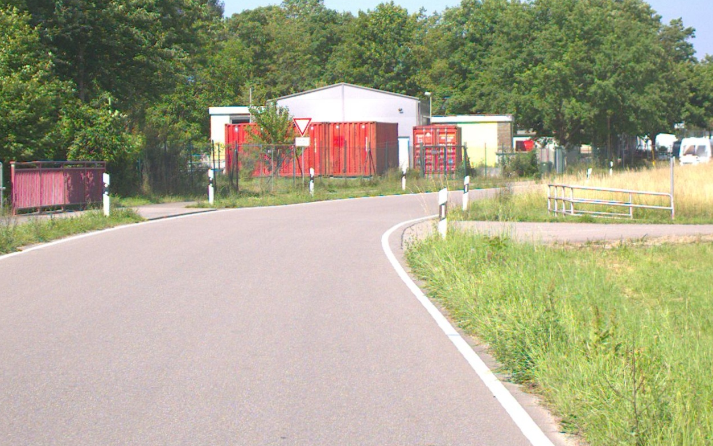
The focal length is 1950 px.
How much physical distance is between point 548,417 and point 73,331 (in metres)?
6.27

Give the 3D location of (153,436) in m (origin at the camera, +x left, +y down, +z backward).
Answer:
(1.08, 1.13, -10.40)

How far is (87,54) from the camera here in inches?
2426

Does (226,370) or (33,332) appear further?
(33,332)

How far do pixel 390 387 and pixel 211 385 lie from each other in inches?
46.5

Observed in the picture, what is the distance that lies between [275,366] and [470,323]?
13.5ft

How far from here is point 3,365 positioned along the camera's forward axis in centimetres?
1389

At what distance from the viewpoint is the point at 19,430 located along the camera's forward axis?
10560 mm

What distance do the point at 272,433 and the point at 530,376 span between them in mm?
2898

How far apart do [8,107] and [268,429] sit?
3707 centimetres

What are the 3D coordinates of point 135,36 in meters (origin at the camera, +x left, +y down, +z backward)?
(6.93, -5.80, -60.90)

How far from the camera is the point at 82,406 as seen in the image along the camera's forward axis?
1161cm

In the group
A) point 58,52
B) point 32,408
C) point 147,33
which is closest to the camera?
point 32,408

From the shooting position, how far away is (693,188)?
5614 centimetres

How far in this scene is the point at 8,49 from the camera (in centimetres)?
4772

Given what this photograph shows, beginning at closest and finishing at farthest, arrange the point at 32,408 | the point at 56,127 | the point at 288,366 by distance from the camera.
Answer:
1. the point at 32,408
2. the point at 288,366
3. the point at 56,127

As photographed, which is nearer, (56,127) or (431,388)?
(431,388)

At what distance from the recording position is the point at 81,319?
1796 centimetres

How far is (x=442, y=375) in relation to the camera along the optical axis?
1350 centimetres

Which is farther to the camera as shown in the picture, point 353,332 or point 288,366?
point 353,332

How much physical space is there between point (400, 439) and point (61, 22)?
48862 millimetres

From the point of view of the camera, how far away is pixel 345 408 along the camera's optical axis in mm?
11645

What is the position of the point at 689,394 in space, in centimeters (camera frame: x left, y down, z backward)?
(-183, 93, -1077)
